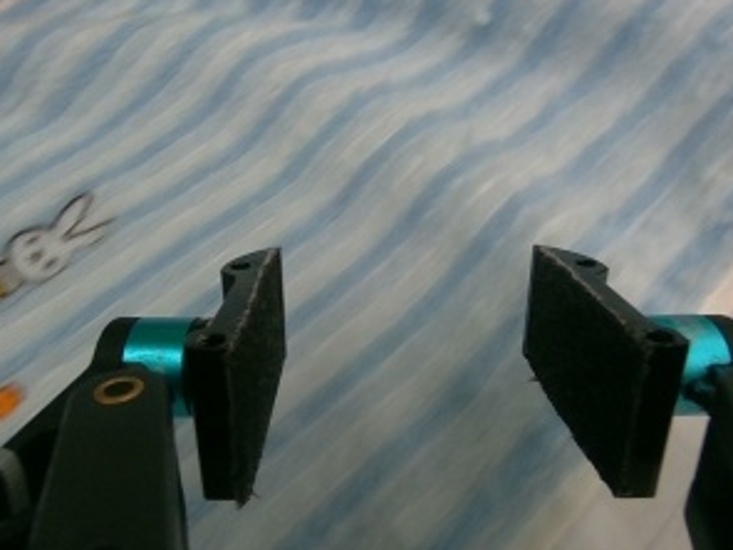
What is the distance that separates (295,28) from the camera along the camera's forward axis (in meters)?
0.188

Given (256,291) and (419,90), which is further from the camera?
(419,90)

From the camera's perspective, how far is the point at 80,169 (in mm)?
157

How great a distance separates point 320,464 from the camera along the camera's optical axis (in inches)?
4.27

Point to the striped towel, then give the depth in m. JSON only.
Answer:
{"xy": [385, 132], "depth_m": 0.158}

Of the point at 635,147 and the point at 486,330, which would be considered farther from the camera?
the point at 635,147

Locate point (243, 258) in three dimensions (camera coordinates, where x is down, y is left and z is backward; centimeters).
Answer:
(-0.3, 2.2, -9.8)

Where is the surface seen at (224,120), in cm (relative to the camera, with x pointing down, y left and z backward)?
(-4.8, 4.4, -16.4)

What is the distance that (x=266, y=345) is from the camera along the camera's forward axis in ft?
0.283

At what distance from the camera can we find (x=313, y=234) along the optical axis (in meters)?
0.140

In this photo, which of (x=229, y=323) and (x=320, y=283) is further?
(x=320, y=283)

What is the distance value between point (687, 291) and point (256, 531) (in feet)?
0.362

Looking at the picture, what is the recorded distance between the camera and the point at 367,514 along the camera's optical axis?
103 mm

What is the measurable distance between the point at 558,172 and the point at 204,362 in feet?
0.383

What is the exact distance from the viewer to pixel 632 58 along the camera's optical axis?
178 millimetres

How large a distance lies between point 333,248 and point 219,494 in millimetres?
77

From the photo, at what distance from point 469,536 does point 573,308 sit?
0.162 ft

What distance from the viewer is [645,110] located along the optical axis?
165mm
